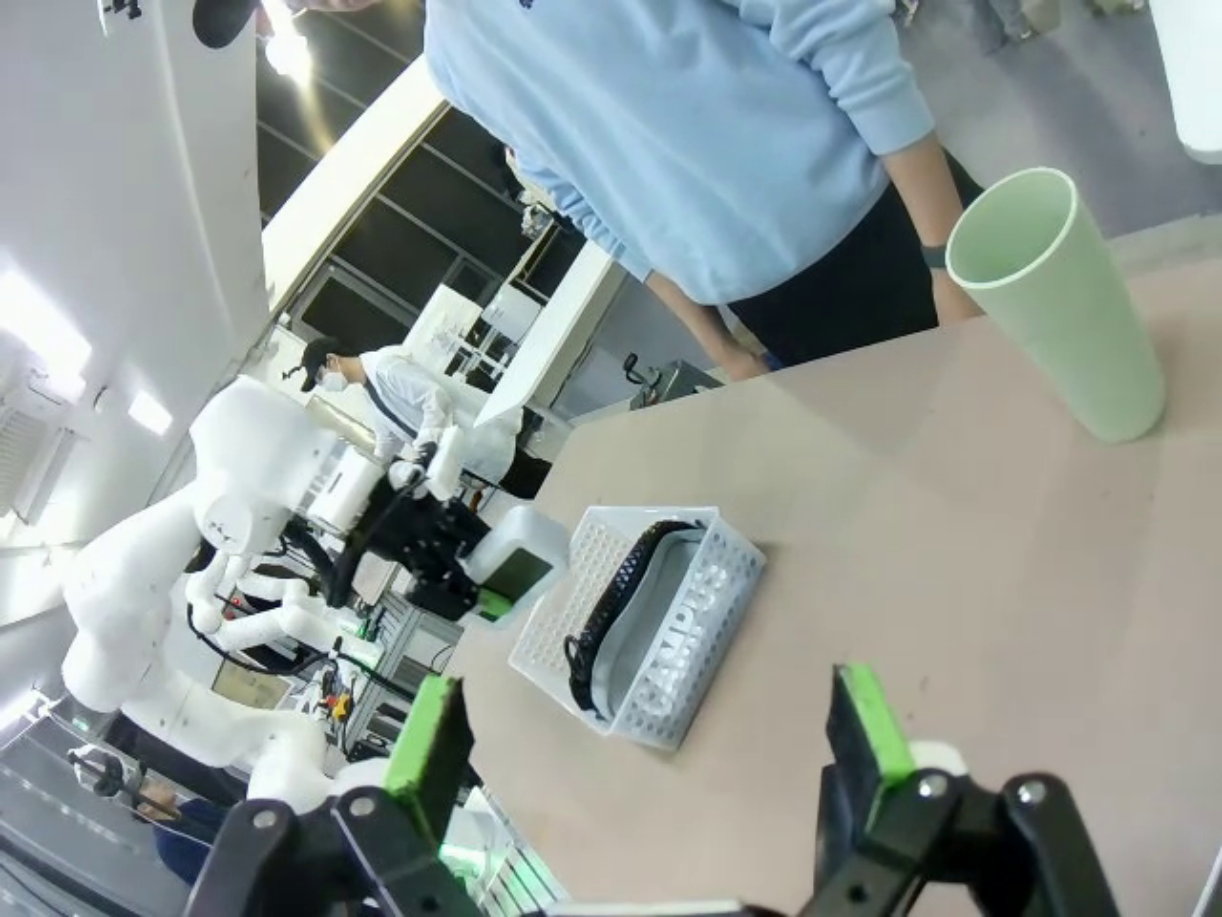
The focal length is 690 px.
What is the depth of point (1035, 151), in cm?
186.5
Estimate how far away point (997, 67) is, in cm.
229.4
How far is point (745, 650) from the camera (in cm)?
56.2
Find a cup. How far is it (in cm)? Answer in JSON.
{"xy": [1058, 302], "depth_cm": 28.0}
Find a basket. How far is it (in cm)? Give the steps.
Pixel: (657, 631)
Opposite edges: (582, 723), (694, 507)
Size in the image = √((694 - 582)² + (723 - 507)²) = 243 px
Physical size ≈ 21.3 cm
Depth = focal length · physical size / size in the image = 690 · 21.3 / 243 = 60.5 cm
